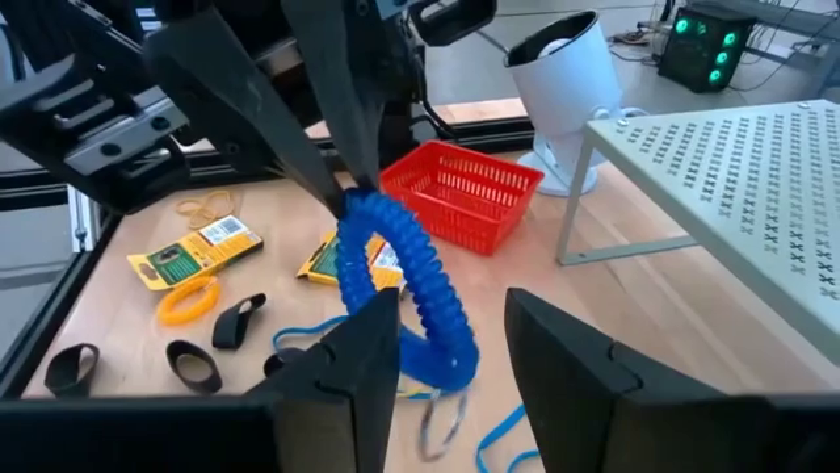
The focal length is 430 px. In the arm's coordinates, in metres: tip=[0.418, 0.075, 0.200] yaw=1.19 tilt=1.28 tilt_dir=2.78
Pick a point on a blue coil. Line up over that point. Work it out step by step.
Blue coil: pixel (439, 356)
Where the gripper would land: (458, 319)
Error right in the picture ≈ -0.006 m
Error up in the picture ≈ -0.004 m
Picture right, in the arm's axes = (cos(yaw), sin(yaw)) = (cos(1.19), sin(1.19)) = (0.372, 0.928)
Picture up, in the arm's axes = (-sin(yaw), cos(yaw)) = (-0.928, 0.372)
Move = error right · picture right + error up · picture up = -0.006 · (0.372, 0.928) + (-0.004) · (-0.928, 0.372) = (0.001, -0.007) m
Goal = tip + move = (0.418, 0.075) + (0.001, -0.007) = (0.419, 0.068) m
Length of the move = √(0.001² + (-0.007)²) = 0.007 m
Lined up already (within 0.02 m)? 0.007 < 0.02, so yes
